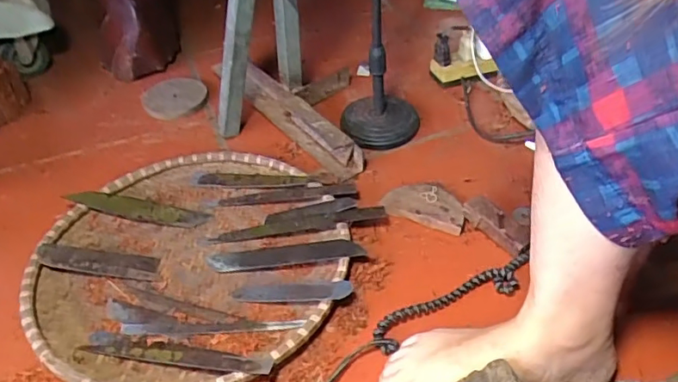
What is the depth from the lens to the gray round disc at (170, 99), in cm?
87.8
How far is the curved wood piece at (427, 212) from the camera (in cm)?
64.4
